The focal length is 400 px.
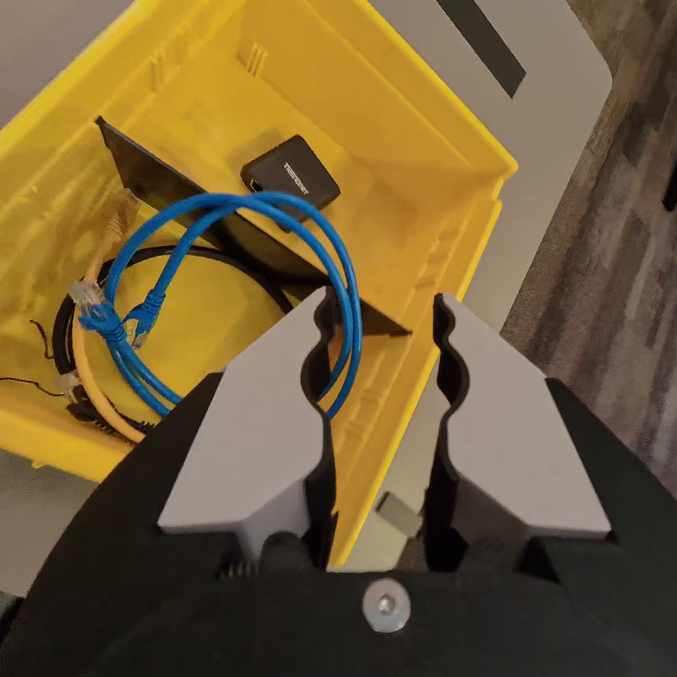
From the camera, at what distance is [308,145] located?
0.295 m

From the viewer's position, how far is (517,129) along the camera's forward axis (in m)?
0.414

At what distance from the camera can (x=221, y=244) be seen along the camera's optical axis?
0.918ft

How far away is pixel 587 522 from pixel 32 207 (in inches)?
9.42

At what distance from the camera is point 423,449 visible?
0.343 m

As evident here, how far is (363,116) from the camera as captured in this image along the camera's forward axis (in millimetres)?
289

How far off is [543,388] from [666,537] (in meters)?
0.035

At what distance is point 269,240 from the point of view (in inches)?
9.15

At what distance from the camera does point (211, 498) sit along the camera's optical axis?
69 mm

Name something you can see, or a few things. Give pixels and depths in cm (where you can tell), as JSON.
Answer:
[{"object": "yellow bin", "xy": [371, 75], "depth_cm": 25.8}, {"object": "coiled blue ethernet cord", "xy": [228, 201]}, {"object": "orange cord", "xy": [84, 368]}, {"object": "black divider", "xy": [156, 178], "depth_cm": 22.5}, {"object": "black cord", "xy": [223, 253]}, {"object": "small black switch", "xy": [290, 178], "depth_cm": 28.9}]

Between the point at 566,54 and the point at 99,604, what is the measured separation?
0.639 m

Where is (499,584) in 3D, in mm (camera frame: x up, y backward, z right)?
(-32, -50, 21)

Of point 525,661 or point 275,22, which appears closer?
point 525,661

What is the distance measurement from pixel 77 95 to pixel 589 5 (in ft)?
7.599

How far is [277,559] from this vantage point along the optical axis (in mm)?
59

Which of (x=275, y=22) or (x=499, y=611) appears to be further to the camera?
(x=275, y=22)

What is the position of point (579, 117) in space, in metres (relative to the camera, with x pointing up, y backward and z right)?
(0.278, -0.459, 0.305)
